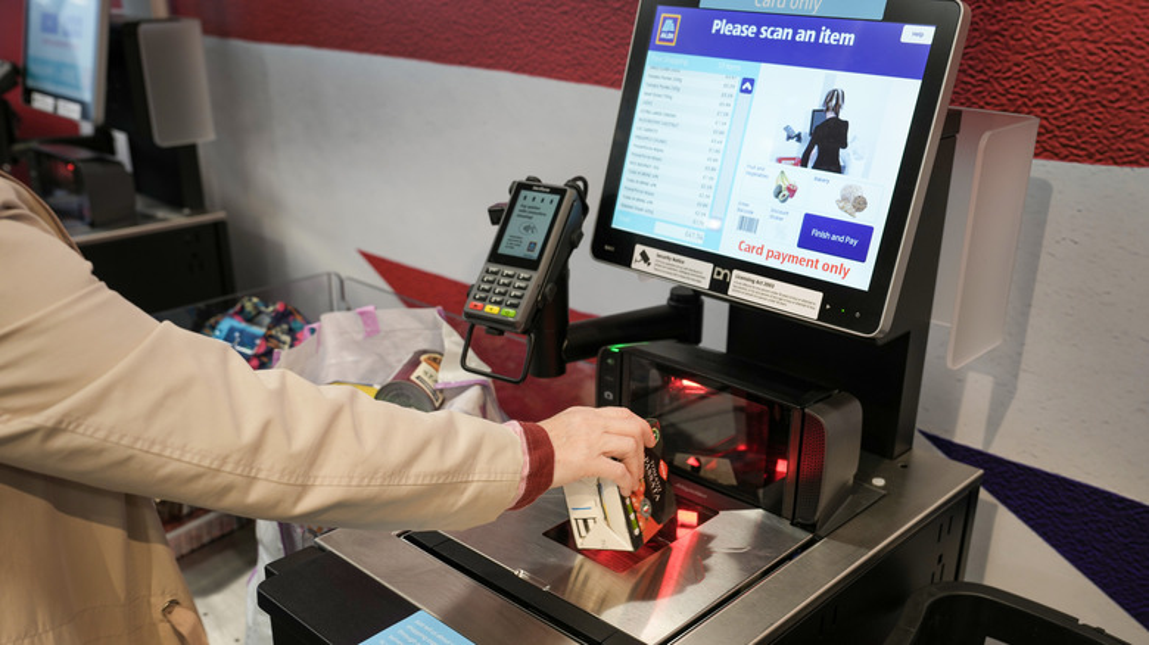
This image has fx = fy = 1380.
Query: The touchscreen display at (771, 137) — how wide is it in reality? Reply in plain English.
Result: The real-world width of the touchscreen display at (771, 137) is close to 1.0 ft.
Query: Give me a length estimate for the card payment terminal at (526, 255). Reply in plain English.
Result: In real life, the card payment terminal at (526, 255) is about 0.6 ft long.
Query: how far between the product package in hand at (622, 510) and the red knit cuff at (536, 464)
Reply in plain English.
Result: The segment joining the product package in hand at (622, 510) and the red knit cuff at (536, 464) has a length of 0.4 ft.
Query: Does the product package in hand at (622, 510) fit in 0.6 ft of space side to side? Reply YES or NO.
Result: YES.
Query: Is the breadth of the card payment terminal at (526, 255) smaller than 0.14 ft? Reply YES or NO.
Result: NO.
